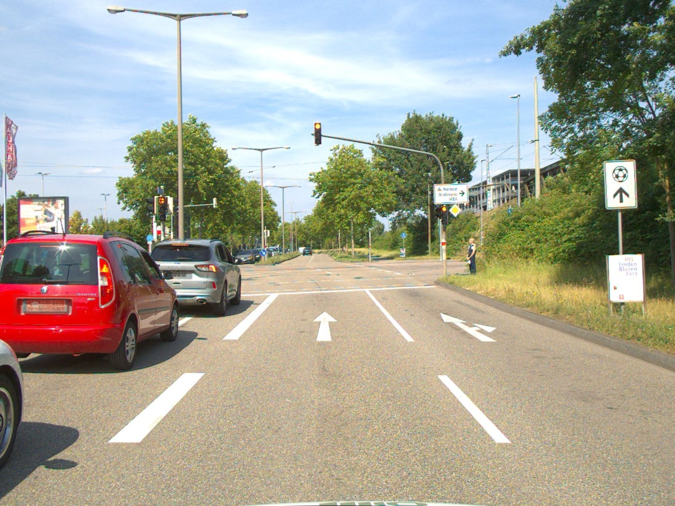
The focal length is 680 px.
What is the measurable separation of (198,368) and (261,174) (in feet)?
179

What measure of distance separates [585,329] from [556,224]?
17.8 metres

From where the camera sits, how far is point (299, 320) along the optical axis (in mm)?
14268

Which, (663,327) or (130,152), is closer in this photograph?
(663,327)

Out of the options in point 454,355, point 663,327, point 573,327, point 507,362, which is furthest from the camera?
point 573,327

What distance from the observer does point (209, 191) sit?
65694 millimetres

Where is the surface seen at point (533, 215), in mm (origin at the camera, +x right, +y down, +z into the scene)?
(9973, -1797, 34585)

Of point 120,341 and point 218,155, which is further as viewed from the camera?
point 218,155

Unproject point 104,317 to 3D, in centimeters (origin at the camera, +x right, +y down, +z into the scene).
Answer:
(-272, 71, 796)

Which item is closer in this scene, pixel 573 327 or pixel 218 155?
pixel 573 327

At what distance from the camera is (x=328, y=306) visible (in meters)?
17.6

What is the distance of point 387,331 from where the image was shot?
12.6 meters

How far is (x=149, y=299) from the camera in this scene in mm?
9212

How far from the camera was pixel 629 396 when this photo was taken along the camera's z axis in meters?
7.09

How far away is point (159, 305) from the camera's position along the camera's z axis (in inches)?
384

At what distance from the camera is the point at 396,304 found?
60.6ft

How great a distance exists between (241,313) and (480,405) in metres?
9.63

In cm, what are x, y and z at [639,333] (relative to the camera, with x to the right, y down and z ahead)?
(463, 118, 1045)

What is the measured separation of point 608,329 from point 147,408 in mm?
8047

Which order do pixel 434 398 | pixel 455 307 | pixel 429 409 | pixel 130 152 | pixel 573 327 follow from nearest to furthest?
1. pixel 429 409
2. pixel 434 398
3. pixel 573 327
4. pixel 455 307
5. pixel 130 152

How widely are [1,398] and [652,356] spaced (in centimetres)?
816

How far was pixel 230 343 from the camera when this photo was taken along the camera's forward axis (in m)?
10.8

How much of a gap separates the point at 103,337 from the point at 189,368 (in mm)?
1195
